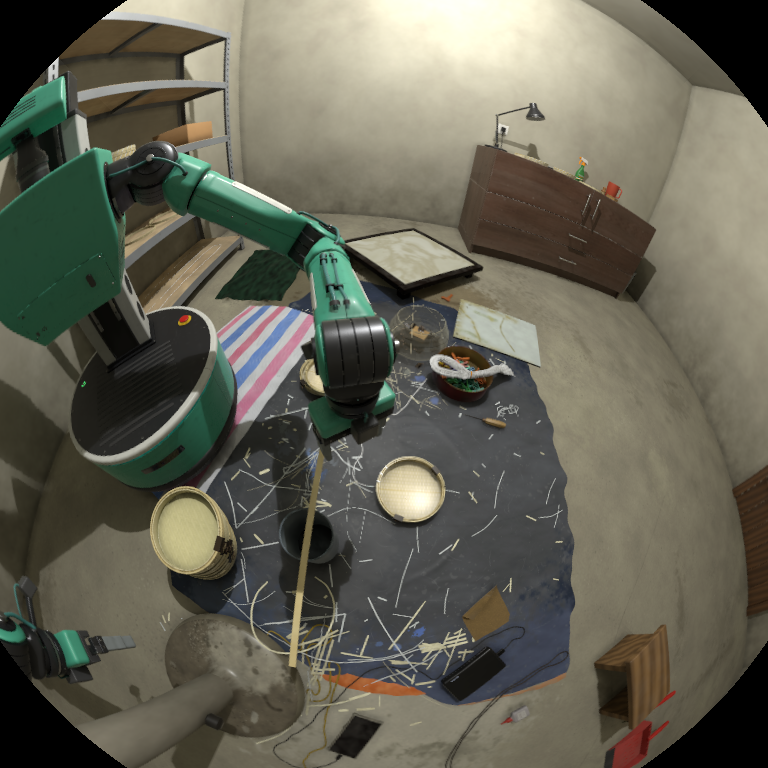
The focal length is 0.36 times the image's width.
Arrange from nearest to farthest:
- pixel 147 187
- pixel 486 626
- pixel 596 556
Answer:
pixel 147 187, pixel 486 626, pixel 596 556

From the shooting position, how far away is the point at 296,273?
136.1 centimetres

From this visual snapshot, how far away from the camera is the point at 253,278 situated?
4.337 ft

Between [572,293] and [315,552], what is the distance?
217.4cm

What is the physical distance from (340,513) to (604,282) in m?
2.498

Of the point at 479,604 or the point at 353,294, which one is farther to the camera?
the point at 479,604

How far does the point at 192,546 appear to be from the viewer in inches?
16.14

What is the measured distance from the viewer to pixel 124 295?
1.571 feet

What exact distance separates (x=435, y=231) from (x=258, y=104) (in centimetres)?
184.5

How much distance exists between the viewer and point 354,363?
0.260 metres

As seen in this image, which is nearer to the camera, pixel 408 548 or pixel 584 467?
pixel 408 548

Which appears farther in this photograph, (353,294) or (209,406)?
(209,406)

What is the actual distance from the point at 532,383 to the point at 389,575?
34.97 inches

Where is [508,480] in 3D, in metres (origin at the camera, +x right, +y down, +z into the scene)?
(0.386, 0.299, 0.770)

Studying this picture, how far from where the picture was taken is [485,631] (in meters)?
0.485

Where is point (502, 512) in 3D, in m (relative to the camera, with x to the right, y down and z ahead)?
(0.347, 0.376, 0.705)

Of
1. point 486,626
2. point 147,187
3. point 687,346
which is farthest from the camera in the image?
point 687,346

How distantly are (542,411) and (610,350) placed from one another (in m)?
0.881

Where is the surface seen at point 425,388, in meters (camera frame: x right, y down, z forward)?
(0.145, 0.016, 0.964)

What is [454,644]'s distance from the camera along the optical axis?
0.465 m

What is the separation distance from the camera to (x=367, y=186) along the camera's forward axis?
1852 millimetres

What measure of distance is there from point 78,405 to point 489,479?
127.4 cm

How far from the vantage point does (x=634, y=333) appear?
1490 millimetres
